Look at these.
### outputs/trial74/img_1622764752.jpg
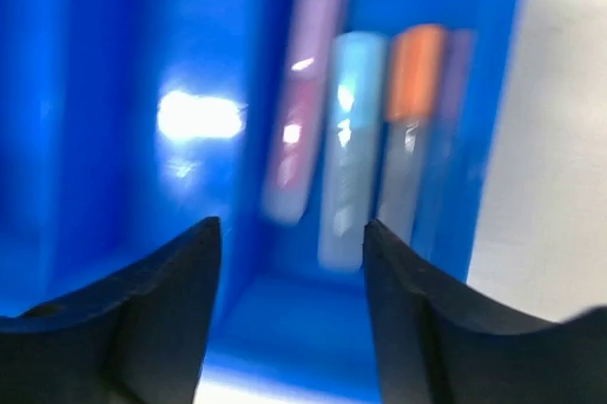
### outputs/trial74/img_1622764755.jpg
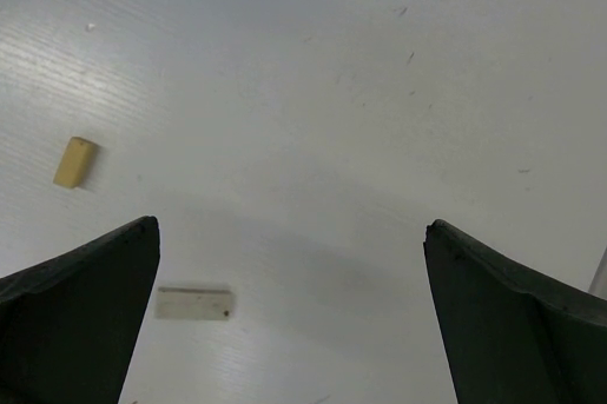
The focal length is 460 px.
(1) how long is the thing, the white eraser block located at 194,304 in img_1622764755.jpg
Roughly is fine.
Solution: The longest visible dimension of the white eraser block located at 194,304 in img_1622764755.jpg is 6 centimeters.
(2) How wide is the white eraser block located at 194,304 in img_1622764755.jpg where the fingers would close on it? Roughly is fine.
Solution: Side to side, the width of the white eraser block located at 194,304 in img_1622764755.jpg is about 2 centimeters.
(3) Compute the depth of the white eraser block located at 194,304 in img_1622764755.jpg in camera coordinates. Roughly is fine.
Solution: The depth of the white eraser block located at 194,304 in img_1622764755.jpg is 34 centimeters.
